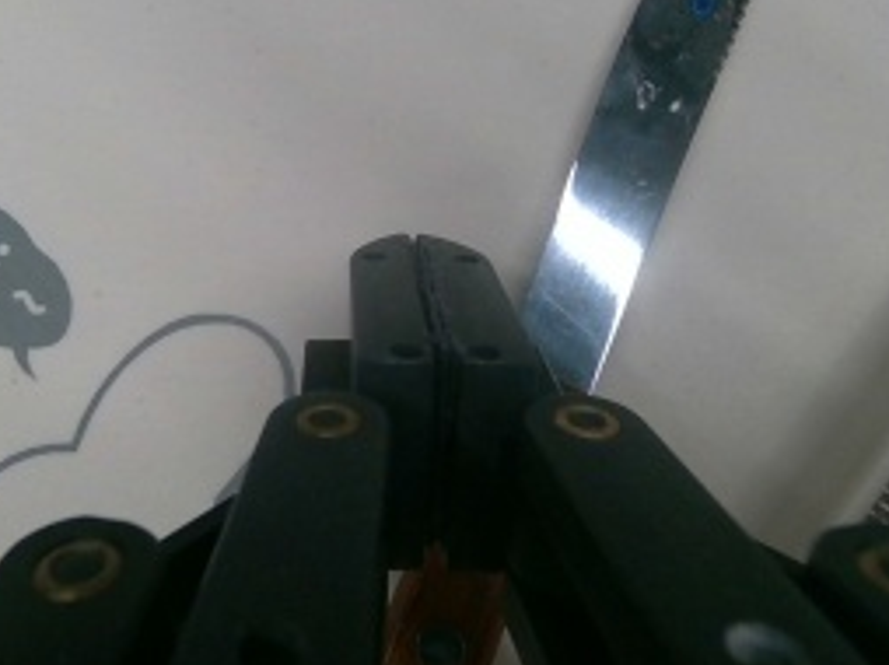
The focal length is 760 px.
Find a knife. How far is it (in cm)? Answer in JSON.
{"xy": [684, 22], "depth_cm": 11.8}
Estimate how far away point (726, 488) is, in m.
0.103
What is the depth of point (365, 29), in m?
0.123
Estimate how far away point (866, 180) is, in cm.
11.2
